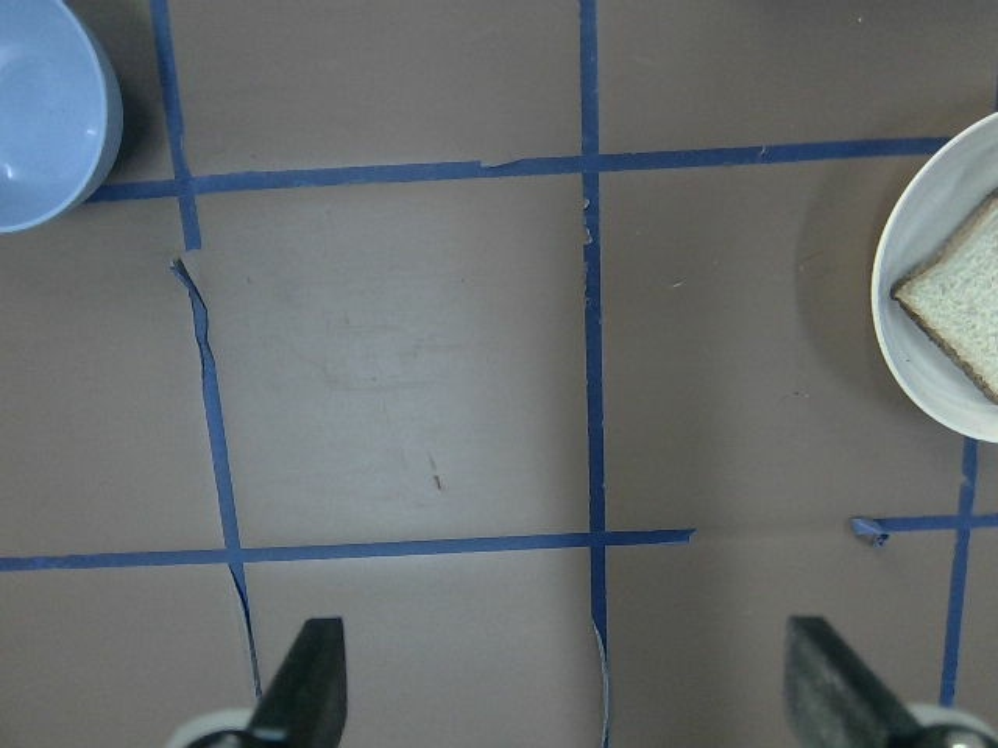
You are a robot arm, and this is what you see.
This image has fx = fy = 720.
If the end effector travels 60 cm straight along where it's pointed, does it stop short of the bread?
no
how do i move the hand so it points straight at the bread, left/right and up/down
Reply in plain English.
Move 24.4 cm to the right and 7.5 cm up to align with the bread.
